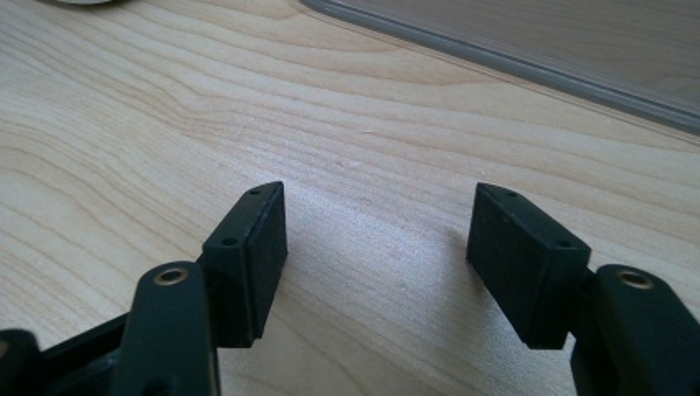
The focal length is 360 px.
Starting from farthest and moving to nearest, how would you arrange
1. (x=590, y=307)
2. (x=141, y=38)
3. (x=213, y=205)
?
(x=141, y=38) → (x=213, y=205) → (x=590, y=307)

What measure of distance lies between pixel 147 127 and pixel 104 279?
0.187 ft

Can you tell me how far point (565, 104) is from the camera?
0.139 m

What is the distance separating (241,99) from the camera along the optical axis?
13.9cm

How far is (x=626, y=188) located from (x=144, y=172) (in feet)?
0.539

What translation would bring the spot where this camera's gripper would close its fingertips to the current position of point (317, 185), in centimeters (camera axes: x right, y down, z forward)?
(-1.9, -1.1, 0.8)

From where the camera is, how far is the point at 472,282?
104 mm

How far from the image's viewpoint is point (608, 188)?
121 millimetres

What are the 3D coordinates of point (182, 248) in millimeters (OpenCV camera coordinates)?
(-51, 15, 109)

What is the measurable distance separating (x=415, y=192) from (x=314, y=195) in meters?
0.033

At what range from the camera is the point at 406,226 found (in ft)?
0.371

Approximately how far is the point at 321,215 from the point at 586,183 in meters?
0.091

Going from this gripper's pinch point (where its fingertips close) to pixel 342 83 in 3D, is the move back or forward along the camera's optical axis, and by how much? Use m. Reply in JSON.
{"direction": "forward", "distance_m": 0.031}

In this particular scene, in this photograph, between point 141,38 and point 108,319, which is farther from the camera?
point 141,38

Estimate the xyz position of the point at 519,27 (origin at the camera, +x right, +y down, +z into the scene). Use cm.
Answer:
(7.6, -7.7, 16.0)

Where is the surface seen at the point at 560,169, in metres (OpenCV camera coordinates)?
(0.073, -0.010, 0.124)

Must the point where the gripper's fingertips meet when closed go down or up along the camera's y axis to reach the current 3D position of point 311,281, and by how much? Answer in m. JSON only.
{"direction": "down", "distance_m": 0.018}

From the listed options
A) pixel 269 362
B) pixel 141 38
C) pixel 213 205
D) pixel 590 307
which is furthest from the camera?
pixel 141 38

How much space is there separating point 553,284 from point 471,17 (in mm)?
139

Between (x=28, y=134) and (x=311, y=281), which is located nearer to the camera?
(x=311, y=281)

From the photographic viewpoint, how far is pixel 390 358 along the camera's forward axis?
3.71 inches

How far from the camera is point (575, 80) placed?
0.475ft

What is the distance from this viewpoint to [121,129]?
13.1cm

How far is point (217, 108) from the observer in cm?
13.7

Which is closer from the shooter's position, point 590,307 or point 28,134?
point 590,307

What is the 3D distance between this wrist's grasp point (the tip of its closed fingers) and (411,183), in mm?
18
